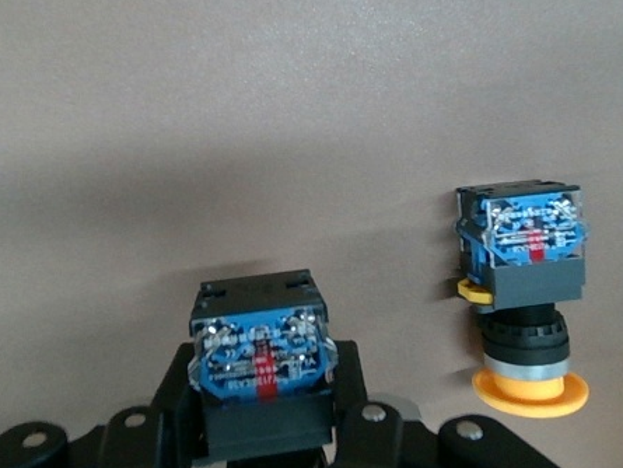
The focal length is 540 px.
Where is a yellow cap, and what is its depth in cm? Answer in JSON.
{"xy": [549, 398], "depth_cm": 18.1}
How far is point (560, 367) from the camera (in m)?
0.179
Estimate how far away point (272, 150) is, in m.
0.192
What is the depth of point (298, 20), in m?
0.187
